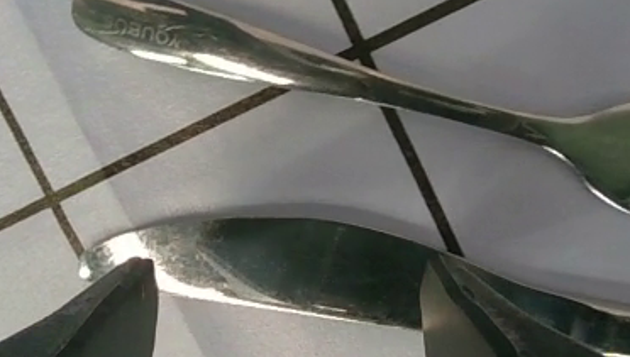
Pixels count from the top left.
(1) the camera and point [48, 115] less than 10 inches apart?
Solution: yep
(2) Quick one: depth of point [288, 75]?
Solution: Its depth is about 6.0 inches.
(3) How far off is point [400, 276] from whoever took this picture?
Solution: I'd estimate 6.3 inches.
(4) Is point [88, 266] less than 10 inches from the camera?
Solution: yep
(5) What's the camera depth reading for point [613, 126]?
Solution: Somewhere near 5.6 inches.
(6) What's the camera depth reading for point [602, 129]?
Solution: 5.6 inches.
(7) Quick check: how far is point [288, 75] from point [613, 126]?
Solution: About 2.6 inches apart.
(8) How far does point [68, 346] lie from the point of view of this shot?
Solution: 3.7 inches.
